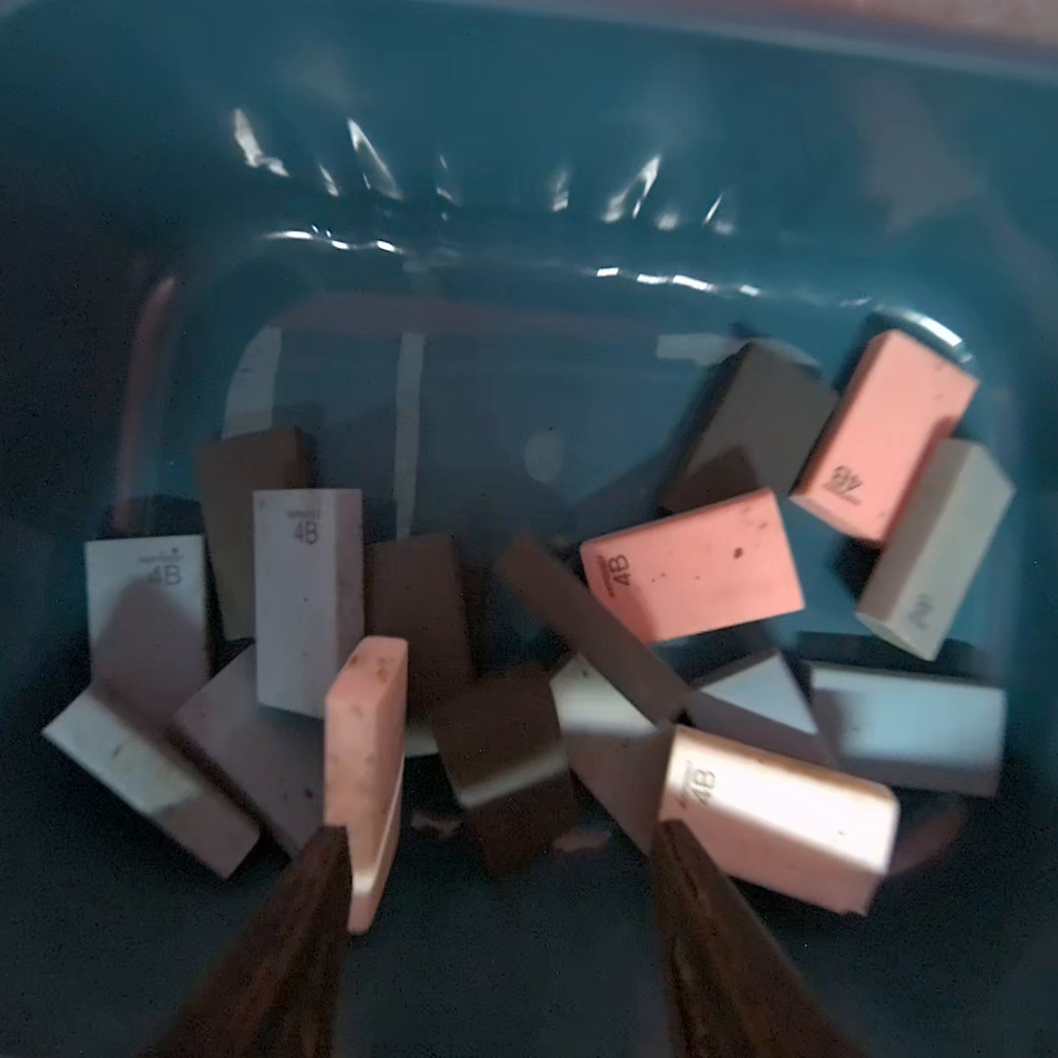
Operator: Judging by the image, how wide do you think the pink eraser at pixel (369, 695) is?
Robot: Best guess: 1.5 cm.
